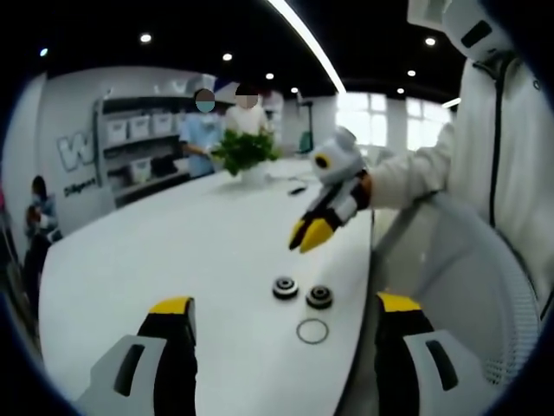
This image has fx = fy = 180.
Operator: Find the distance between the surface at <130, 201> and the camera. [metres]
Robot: 1.904 m.
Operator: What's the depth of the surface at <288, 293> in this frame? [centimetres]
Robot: 27.2 cm.
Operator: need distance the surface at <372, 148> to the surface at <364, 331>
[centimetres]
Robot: 499.5 cm.
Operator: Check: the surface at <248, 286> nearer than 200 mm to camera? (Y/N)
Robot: N.
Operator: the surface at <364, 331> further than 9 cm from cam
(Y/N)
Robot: Y.
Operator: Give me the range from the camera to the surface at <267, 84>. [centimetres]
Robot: 393.2 cm.
